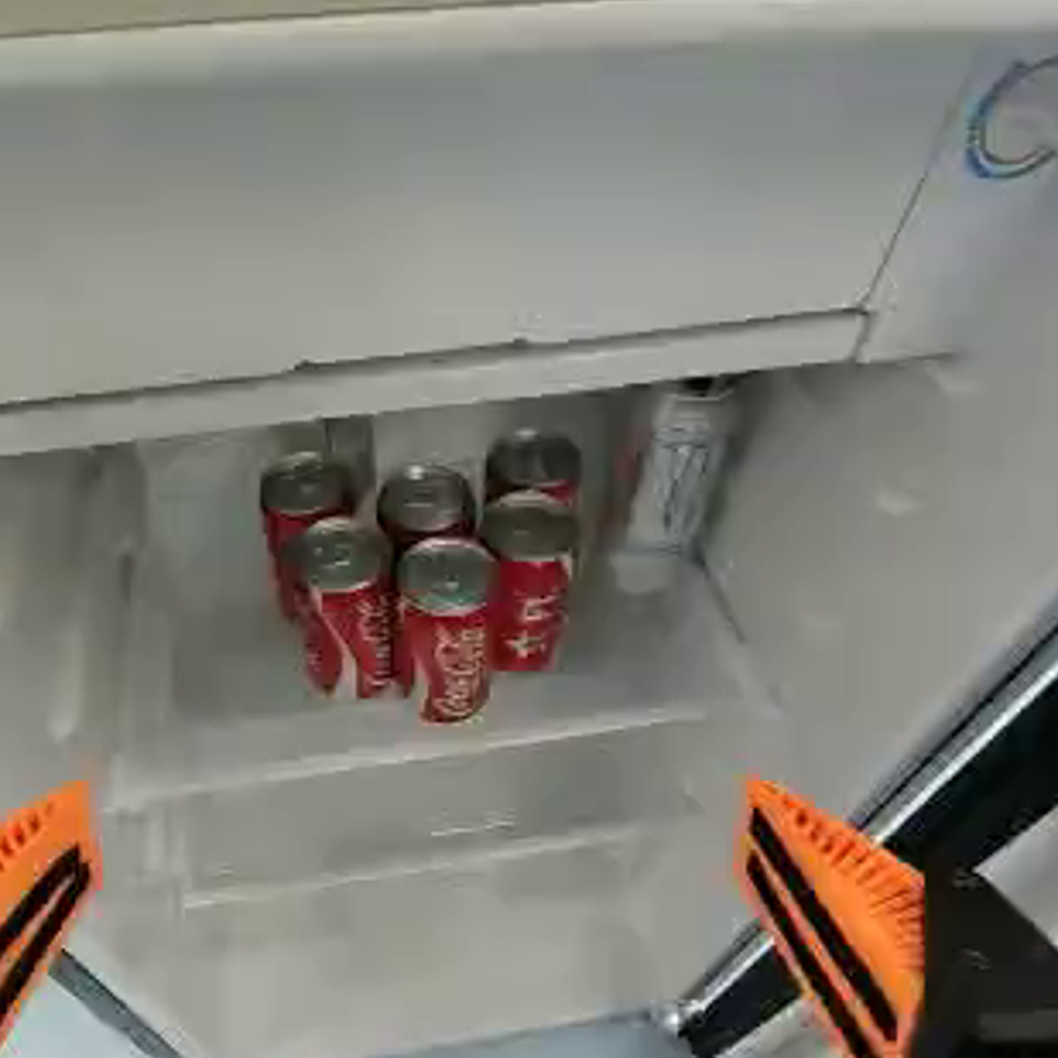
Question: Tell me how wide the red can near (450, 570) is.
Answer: 44 mm

